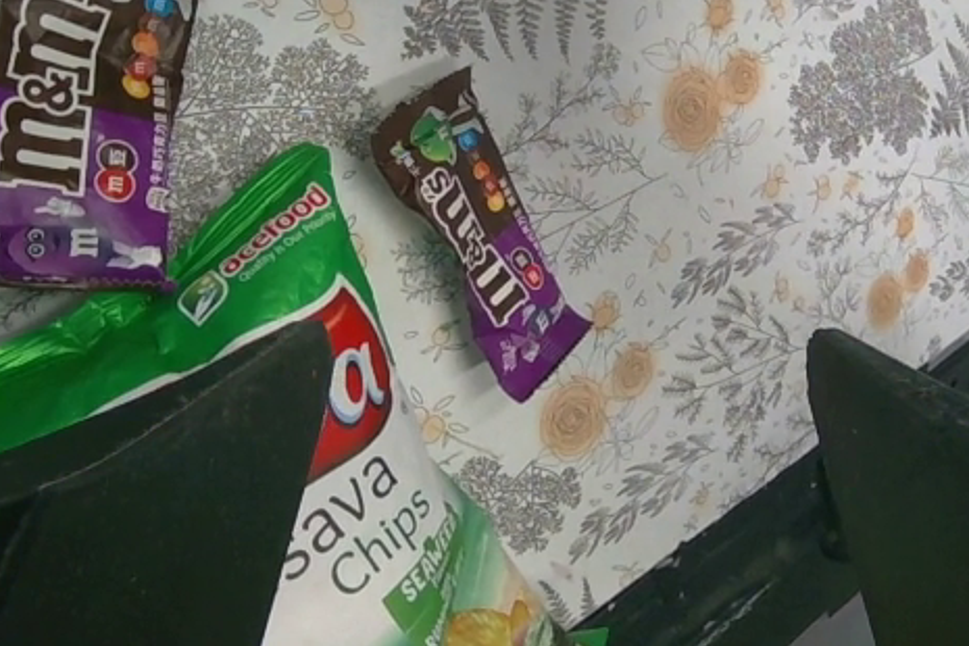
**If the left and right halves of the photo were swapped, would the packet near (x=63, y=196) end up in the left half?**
no

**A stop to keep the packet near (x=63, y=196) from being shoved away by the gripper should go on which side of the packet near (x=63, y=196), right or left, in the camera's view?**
left

